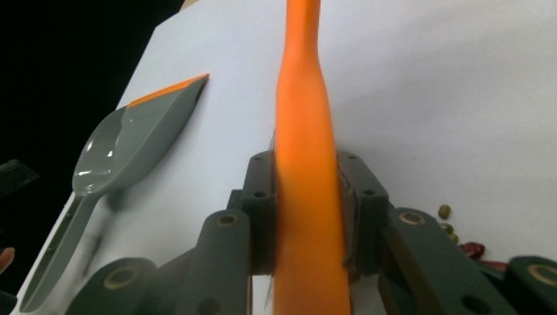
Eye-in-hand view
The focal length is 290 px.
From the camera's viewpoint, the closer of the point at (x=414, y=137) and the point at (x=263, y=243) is the point at (x=263, y=243).
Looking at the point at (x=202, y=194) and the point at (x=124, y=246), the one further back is the point at (x=124, y=246).
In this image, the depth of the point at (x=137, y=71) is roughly forty-seven centimetres.
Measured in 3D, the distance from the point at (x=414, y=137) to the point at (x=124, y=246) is twenty-six centimetres.
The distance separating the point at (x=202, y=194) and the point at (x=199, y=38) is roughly twenty-four centimetres.
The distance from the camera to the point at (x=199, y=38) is thirty-seven centimetres.
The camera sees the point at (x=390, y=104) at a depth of fifteen centimetres.
